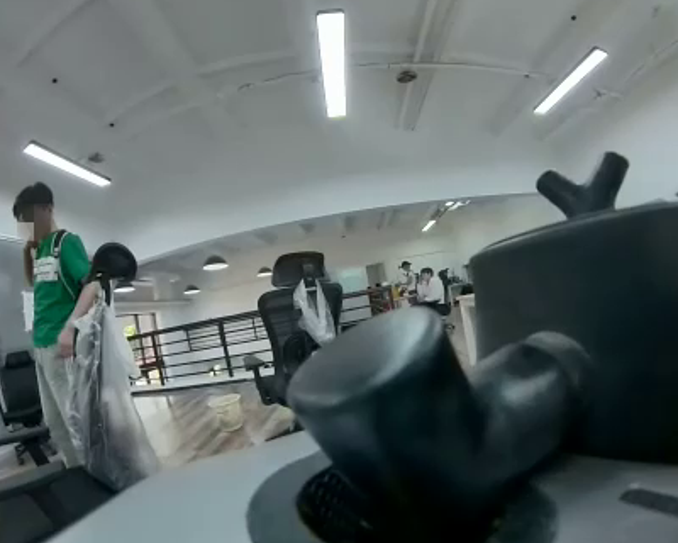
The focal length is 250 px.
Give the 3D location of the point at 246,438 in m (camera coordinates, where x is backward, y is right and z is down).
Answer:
(-1.767, -0.768, 1.280)

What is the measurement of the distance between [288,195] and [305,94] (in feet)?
4.73

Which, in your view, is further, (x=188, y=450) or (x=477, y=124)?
(x=477, y=124)

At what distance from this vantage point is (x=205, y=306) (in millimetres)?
5580

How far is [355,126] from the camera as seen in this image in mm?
3740

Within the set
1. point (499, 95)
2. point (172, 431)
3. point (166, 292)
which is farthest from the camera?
point (166, 292)

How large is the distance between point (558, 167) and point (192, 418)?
675.3 cm

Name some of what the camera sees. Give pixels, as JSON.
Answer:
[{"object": "rounded black stub", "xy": [404, 414]}]

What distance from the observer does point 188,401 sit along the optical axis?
3.02 m

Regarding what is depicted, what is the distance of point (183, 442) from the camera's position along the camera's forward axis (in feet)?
5.97

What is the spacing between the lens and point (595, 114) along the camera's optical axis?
96.22 inches

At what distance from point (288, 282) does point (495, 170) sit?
13.237 ft

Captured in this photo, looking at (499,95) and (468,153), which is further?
(468,153)

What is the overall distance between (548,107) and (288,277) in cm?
364.5

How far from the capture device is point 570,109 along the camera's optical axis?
8.691 ft

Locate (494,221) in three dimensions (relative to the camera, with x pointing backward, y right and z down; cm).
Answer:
(-530.0, 362.0, -125.1)

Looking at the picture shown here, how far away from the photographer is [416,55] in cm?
241.2

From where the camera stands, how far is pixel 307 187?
382.7cm
